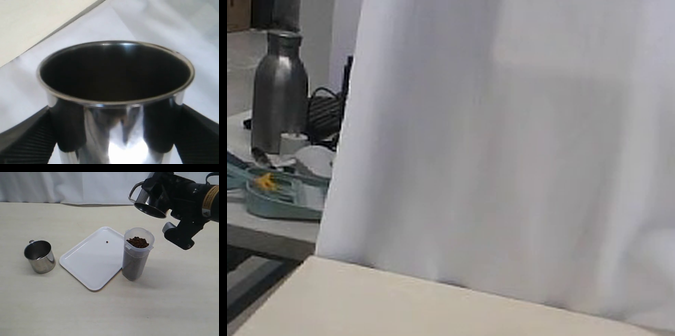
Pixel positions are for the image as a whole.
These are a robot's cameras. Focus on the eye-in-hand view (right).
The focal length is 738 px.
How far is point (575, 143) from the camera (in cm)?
68.7
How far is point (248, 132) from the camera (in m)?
1.259
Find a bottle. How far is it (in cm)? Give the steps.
Pixel: (281, 94)
Endpoints: (253, 94), (308, 97)
Apparent span = sqrt((308 - 253)^2 + (97 - 94)^2) = 55 px
Actual span: about 8.4 cm
Depth = focal length * actual span / apparent span = 738 * 8.4 / 55 = 112.7 cm
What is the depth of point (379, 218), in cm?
75.1
